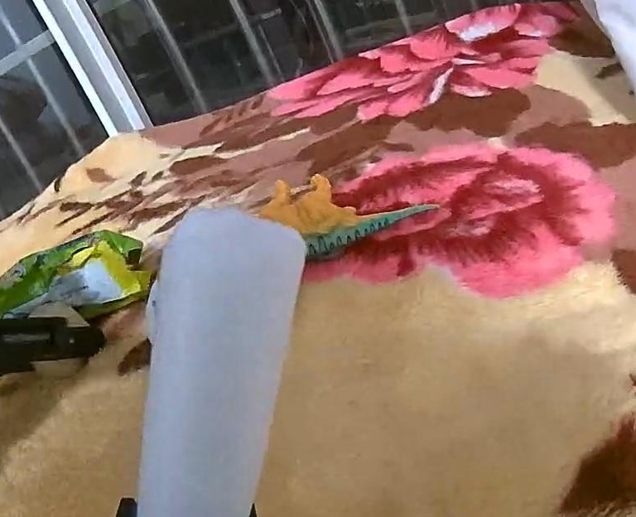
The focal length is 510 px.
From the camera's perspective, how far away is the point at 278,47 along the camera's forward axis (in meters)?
0.708

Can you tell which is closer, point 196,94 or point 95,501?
point 95,501

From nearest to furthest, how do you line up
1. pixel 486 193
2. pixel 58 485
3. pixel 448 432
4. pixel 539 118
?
pixel 448 432, pixel 58 485, pixel 486 193, pixel 539 118

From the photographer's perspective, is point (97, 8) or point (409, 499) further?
point (97, 8)

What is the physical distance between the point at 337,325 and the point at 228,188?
22.8cm

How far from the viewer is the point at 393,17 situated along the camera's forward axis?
0.682 meters

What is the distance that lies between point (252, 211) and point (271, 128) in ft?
0.623

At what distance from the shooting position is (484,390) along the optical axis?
17.5cm

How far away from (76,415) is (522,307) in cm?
22.9

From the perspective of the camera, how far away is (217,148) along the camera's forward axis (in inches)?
20.99

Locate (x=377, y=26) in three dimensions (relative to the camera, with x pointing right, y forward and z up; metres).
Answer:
(0.102, 0.690, 0.340)

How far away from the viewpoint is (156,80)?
2.387 ft

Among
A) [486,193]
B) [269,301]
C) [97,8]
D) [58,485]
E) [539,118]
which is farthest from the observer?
[97,8]

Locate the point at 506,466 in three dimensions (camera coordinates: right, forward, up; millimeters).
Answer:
(59, 137, -57)

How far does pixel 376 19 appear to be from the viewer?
685 millimetres

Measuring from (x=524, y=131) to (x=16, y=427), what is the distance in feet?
1.329

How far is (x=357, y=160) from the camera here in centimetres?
39.7

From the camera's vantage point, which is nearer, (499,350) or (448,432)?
(448,432)

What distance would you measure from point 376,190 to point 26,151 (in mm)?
697

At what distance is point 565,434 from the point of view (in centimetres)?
14.0

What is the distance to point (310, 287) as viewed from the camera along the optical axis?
0.275 metres

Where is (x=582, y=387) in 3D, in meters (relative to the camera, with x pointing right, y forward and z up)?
(0.094, 0.157, -0.037)

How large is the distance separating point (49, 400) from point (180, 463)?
22.1cm
